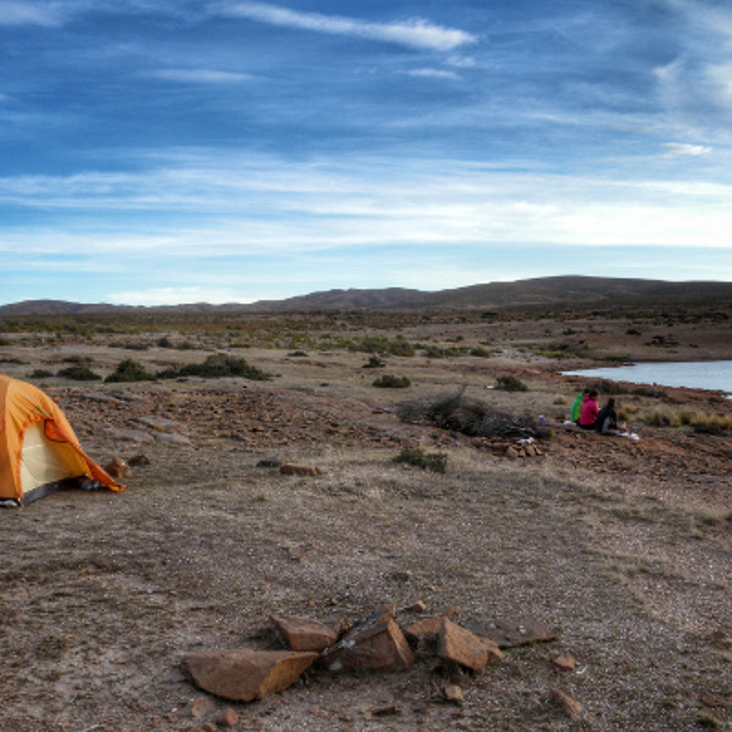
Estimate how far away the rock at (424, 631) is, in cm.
535.2
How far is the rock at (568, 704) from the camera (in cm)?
466.8
